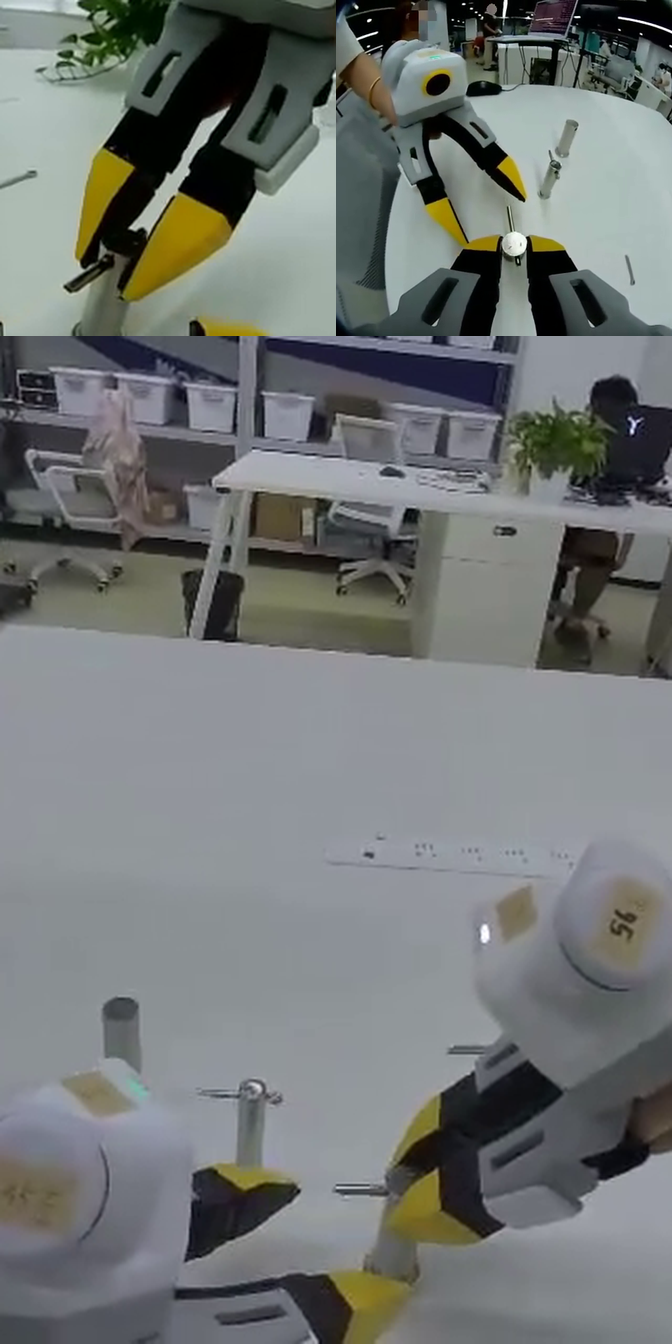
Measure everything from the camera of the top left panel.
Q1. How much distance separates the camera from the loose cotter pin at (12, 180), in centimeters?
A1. 28.4 cm

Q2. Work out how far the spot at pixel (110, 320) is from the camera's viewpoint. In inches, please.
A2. 5.6 in

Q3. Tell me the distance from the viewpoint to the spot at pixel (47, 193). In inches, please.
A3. 11.0 in

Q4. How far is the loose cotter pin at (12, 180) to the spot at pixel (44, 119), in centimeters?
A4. 20.3 cm

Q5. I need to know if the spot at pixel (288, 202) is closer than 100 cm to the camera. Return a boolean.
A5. true

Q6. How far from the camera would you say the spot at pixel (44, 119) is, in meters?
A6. 0.466 m

